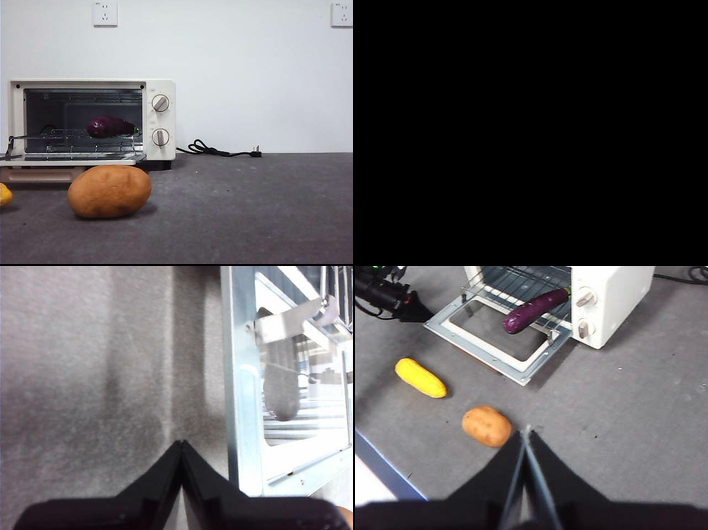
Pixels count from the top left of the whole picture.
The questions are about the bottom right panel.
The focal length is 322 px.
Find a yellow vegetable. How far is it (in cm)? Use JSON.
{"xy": [421, 378], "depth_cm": 64.1}
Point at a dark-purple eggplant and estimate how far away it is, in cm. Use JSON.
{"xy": [535, 310], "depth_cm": 60.2}
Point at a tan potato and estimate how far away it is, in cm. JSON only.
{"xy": [485, 425], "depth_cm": 54.3}
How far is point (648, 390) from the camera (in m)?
0.608
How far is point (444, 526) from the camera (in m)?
0.052
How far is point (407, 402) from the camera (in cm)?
65.2
